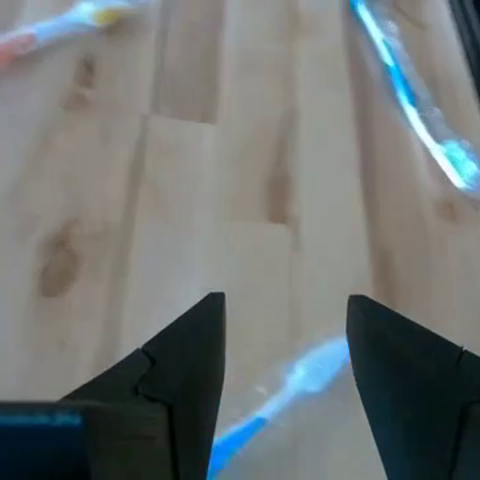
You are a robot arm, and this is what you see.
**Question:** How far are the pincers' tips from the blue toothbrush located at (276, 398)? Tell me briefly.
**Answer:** roughly 3.1 inches

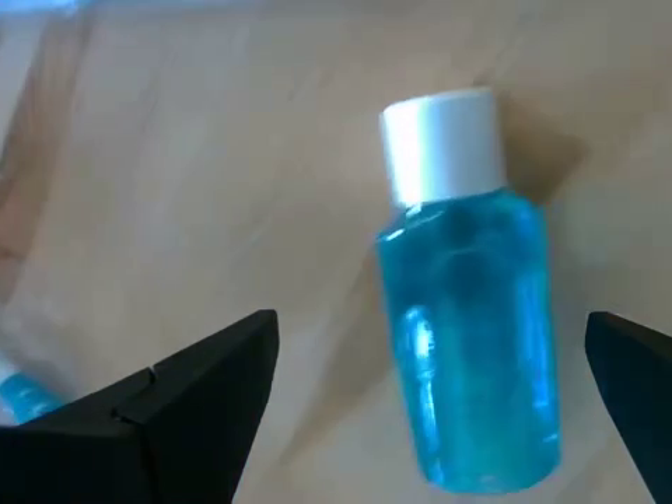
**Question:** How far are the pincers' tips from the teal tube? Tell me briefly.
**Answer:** roughly 0.7 inches

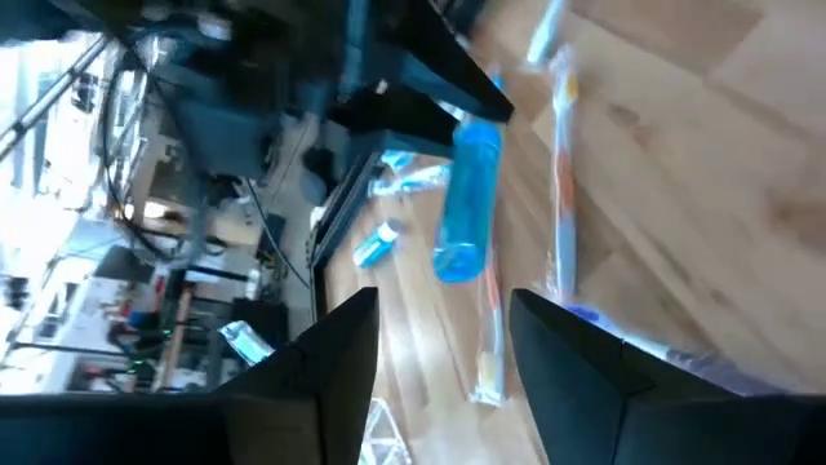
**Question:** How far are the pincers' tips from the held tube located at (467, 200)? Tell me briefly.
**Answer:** roughly 2.6 inches

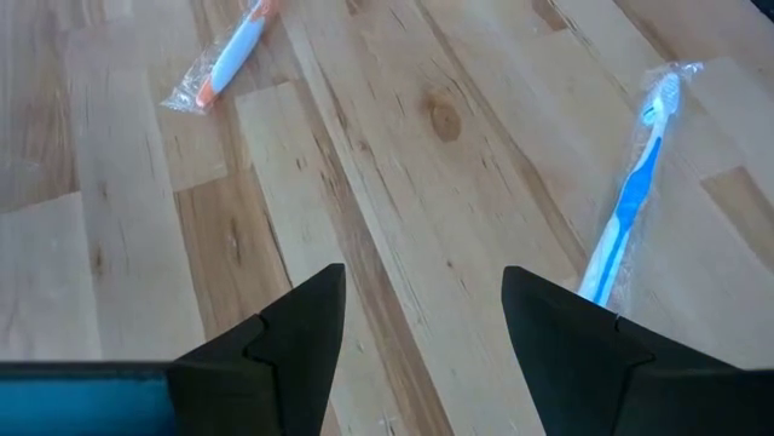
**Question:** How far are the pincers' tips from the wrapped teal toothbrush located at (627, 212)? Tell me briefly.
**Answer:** roughly 5.6 inches

